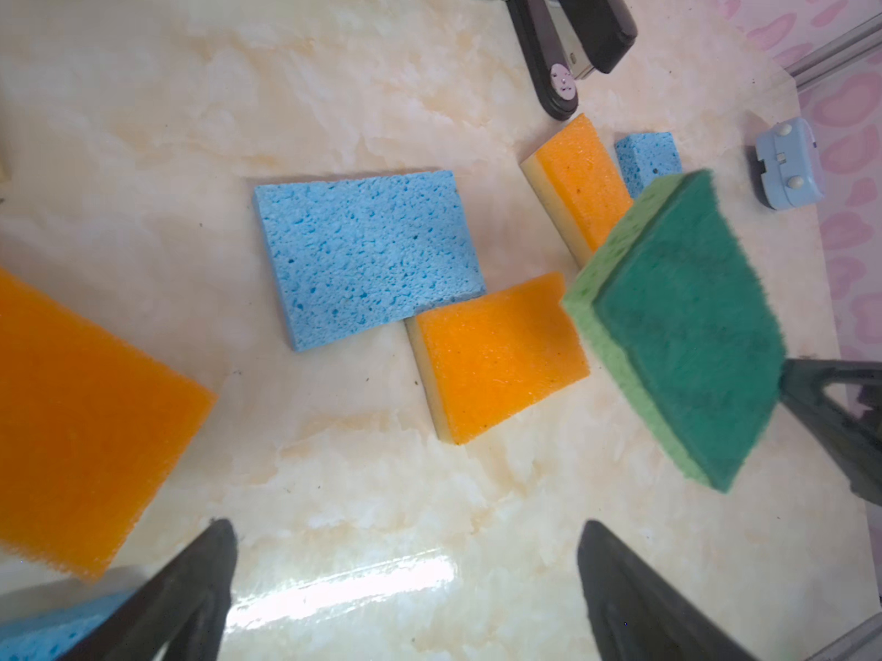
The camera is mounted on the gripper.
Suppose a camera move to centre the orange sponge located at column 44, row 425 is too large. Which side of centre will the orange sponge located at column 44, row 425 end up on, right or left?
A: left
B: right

B

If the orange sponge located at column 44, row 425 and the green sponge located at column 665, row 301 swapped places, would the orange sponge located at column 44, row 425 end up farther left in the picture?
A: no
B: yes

A

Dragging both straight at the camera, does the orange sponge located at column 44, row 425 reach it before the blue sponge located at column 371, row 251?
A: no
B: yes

B

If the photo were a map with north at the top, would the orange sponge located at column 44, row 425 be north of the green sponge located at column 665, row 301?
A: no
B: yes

A

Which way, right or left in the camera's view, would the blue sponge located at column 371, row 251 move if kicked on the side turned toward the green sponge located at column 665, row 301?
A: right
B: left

B

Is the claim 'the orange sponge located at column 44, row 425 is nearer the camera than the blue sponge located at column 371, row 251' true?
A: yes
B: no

A

